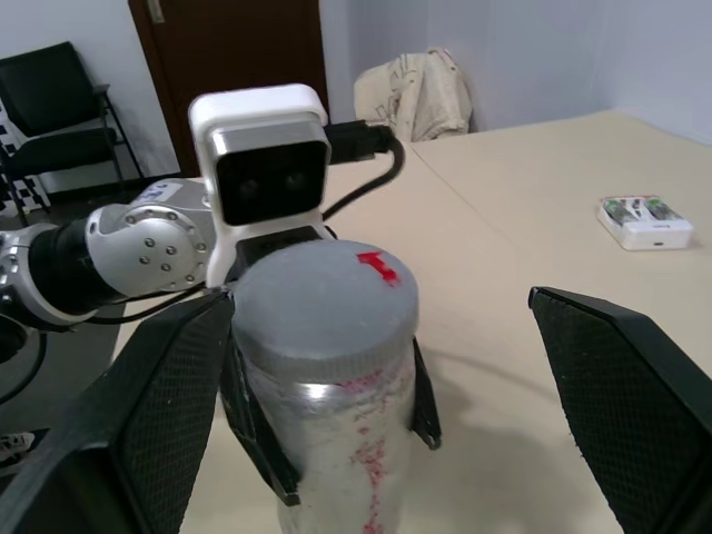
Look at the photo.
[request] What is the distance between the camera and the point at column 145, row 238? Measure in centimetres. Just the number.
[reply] 23.4
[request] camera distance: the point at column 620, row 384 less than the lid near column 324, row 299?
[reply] yes
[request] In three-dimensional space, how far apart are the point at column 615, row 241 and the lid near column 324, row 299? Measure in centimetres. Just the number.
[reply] 43.8
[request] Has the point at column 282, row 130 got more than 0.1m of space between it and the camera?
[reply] yes
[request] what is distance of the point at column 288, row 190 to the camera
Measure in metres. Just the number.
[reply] 0.165
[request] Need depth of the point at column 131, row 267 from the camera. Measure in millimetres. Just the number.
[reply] 239
